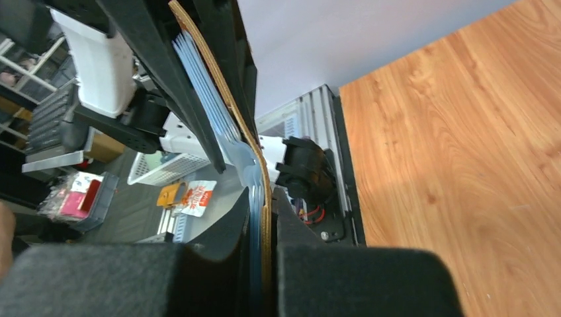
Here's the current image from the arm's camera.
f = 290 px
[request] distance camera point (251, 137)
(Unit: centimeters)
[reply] 11.6 centimeters
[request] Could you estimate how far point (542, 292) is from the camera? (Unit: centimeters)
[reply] 31.9 centimeters
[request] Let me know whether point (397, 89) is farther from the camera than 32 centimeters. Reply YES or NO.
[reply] YES
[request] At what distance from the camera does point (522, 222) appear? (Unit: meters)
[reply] 0.360 meters
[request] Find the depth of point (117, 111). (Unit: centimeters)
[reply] 39.7 centimeters
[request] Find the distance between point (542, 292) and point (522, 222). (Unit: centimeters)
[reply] 8.2 centimeters
